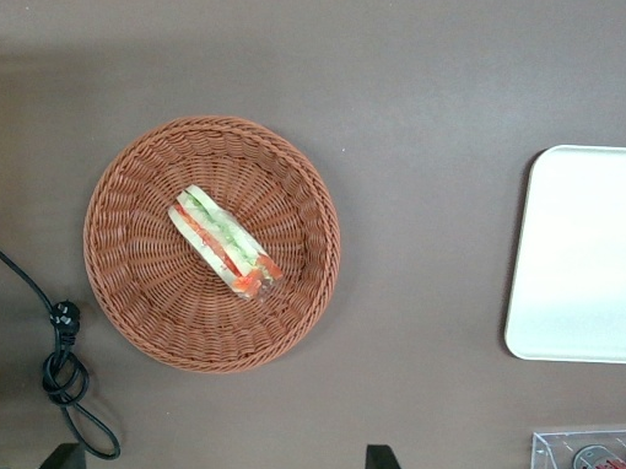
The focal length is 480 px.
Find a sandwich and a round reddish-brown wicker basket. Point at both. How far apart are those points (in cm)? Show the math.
Sandwich: at (224, 242), depth ≈ 49.5 cm
Round reddish-brown wicker basket: at (139, 281), depth ≈ 59.2 cm
Gap across the image ≈ 12.0 cm
Depth gap = 59.2 − 49.5 = 9.7 cm
Distance = √(gap across the image² + depth gap²) = √(12.0² + 9.7²) = 15.4 cm
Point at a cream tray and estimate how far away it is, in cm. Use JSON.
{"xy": [593, 257], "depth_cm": 58.6}
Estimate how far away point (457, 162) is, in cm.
56.8
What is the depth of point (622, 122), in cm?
55.4
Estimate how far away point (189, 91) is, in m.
0.56
